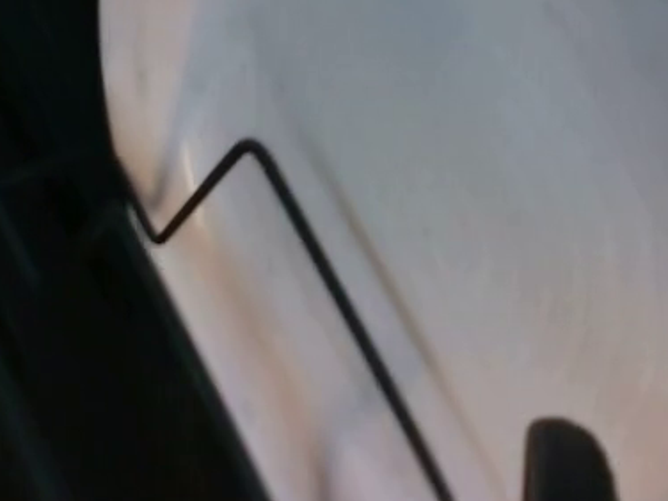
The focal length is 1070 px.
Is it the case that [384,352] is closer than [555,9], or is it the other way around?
[555,9]

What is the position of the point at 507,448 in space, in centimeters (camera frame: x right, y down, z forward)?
(3.6, 4.1, 22.5)

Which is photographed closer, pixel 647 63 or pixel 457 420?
pixel 647 63

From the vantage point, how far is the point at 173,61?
0.253 meters

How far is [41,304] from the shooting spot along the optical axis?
279 millimetres

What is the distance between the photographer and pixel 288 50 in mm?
233

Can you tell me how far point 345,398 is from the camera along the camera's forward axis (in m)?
0.262

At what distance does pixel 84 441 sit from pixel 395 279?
94 mm

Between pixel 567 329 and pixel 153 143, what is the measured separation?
0.116 meters

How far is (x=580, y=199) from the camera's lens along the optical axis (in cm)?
19.4

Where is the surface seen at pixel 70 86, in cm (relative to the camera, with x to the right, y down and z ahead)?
(-7.4, -4.6, 30.0)

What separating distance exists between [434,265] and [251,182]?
56 millimetres

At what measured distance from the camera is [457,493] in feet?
0.787

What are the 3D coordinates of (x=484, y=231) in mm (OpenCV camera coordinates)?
(30, -4, 214)

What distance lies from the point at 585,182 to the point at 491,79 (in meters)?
0.027

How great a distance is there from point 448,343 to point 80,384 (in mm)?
102

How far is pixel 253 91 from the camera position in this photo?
246mm

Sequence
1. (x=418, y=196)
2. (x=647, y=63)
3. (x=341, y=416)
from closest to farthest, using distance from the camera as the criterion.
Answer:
(x=647, y=63) < (x=418, y=196) < (x=341, y=416)

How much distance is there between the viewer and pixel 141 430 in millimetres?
279

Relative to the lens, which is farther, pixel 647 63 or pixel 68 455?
pixel 68 455

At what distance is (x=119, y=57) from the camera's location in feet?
0.830

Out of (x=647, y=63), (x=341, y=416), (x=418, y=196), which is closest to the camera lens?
(x=647, y=63)
